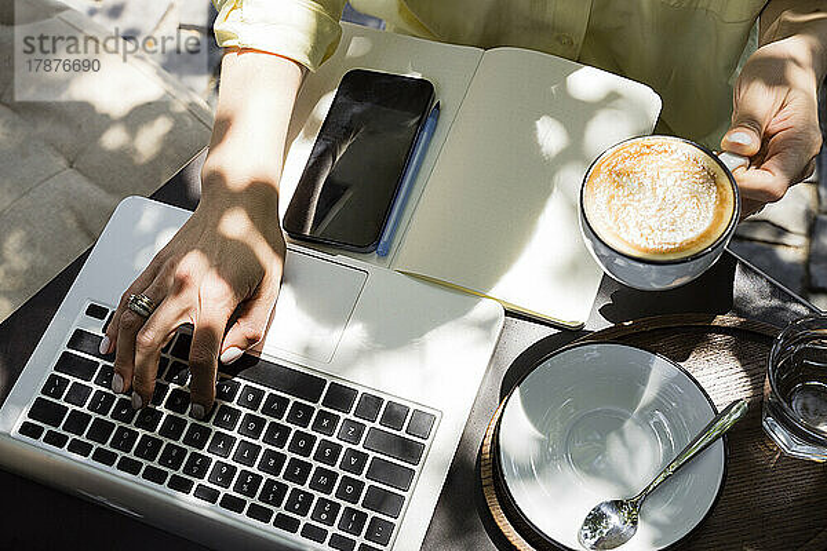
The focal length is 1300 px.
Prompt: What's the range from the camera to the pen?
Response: Approximately 98.7 cm.

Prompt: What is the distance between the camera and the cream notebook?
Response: Close to 98.3 cm.

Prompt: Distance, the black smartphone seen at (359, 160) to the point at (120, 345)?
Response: It's about 22.6 cm.

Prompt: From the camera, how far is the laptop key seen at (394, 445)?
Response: Estimated at 89.8 cm.

